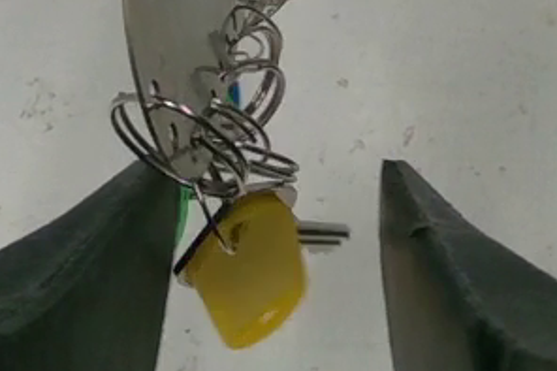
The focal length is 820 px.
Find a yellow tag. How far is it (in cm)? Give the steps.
Position in the image: (245, 270)
Opposite edges: (203, 302), (298, 237)
Size in pixels = sqrt((298 - 203)^2 + (302 - 237)^2) = 115 px
Real size: about 2.1 cm
Depth = focal length * real size / size in pixels = 820 * 2.1 / 115 = 15.0 cm
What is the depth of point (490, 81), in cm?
39.3
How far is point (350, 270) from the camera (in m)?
0.35
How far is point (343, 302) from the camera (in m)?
0.34
